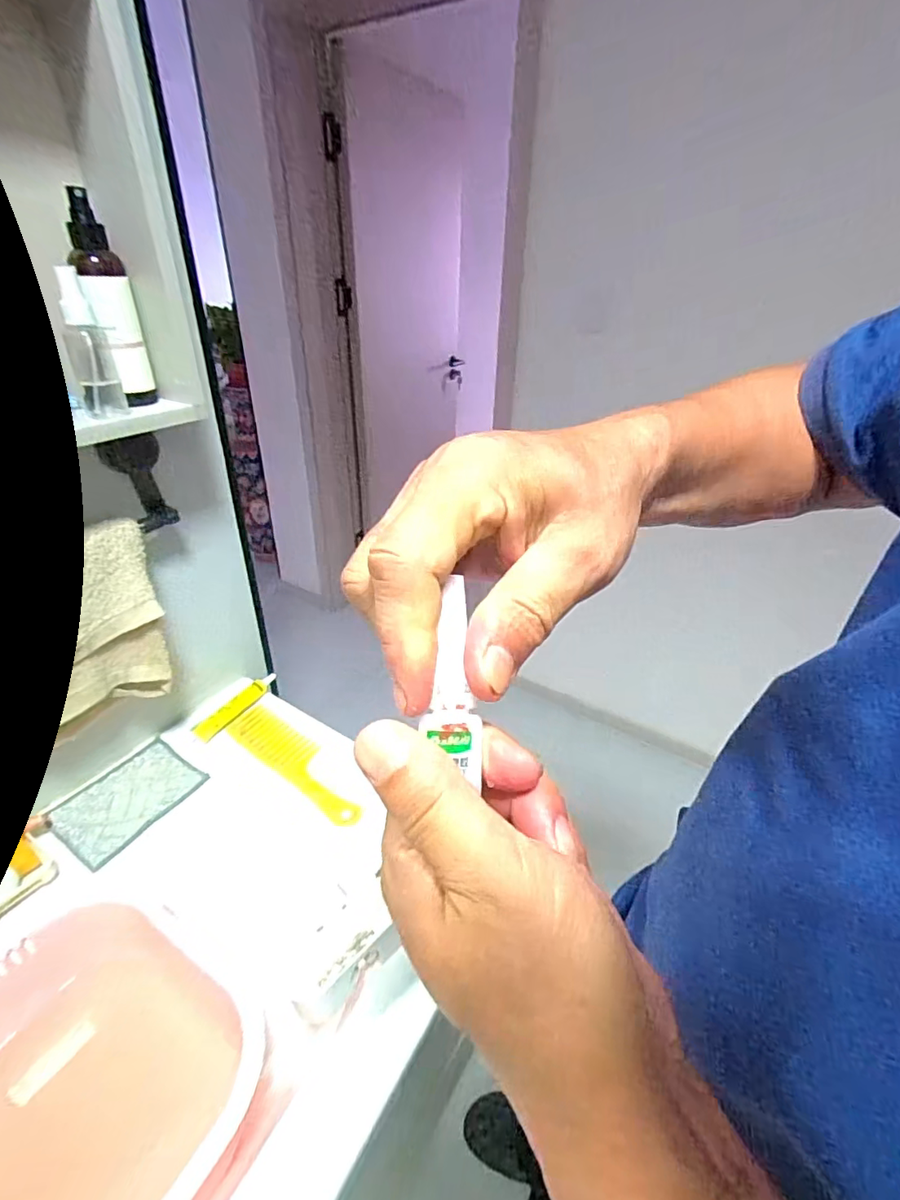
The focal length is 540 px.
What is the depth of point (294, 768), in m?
0.670
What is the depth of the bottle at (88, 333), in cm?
45.3
